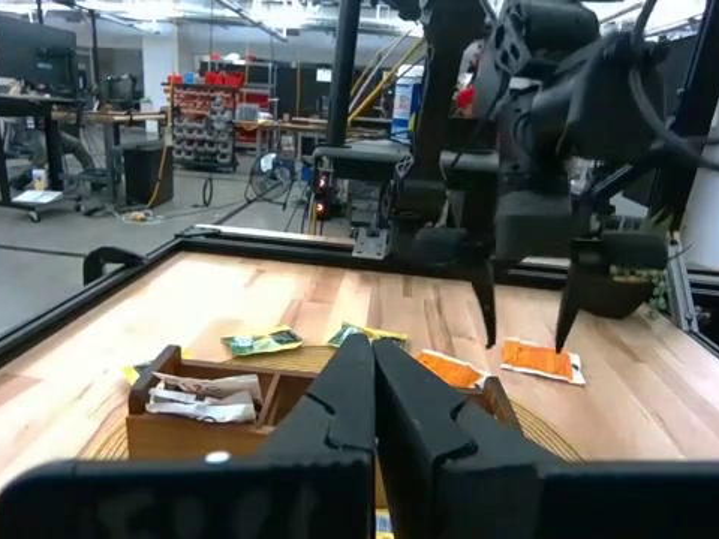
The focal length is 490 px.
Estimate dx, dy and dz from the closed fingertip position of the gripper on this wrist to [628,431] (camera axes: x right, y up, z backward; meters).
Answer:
(0.252, -0.135, -0.363)

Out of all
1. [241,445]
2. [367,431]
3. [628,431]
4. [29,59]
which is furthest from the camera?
[29,59]

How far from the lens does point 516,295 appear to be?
0.80m

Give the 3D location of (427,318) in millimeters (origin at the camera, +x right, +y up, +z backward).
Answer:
(91, -66, -667)

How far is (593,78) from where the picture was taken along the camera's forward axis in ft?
1.00

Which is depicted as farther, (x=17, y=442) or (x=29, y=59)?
(x=29, y=59)

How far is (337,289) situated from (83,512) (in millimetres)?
695

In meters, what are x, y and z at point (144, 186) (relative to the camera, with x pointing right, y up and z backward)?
(-1.709, 0.660, -3.755)

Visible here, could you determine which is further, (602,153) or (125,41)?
(125,41)

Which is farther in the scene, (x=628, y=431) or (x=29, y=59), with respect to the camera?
(x=29, y=59)

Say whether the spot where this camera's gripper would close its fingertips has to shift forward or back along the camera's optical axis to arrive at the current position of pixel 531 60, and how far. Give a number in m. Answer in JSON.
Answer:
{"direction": "forward", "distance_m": 0.250}

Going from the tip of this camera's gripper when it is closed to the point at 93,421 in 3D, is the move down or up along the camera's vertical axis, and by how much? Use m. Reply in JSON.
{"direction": "down", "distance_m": 0.110}

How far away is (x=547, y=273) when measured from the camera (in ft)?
2.82

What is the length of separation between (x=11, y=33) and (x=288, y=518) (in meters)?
4.37

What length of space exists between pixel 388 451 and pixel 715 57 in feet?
2.51

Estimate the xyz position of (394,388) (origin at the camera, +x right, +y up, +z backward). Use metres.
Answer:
(0.006, -0.020, -0.081)

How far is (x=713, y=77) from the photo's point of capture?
2.110ft

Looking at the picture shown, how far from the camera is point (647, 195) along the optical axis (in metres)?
0.76

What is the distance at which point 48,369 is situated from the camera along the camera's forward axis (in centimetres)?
46.2

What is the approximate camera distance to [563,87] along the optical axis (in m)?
0.33

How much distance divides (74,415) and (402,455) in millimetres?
424

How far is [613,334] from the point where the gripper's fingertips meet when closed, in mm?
661

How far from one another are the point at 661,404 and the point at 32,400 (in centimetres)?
62.2

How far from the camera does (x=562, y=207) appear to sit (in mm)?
372

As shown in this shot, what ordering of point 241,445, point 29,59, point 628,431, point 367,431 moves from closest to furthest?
1. point 367,431
2. point 241,445
3. point 628,431
4. point 29,59

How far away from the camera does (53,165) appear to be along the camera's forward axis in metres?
3.69

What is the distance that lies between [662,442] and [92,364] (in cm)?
56.1
